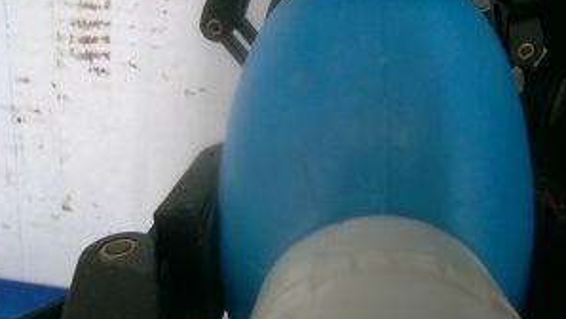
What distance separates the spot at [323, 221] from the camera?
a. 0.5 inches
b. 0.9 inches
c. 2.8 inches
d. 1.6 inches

c

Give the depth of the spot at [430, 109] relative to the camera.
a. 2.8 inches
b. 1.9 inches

a

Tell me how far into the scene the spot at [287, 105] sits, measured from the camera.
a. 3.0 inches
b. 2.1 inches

a

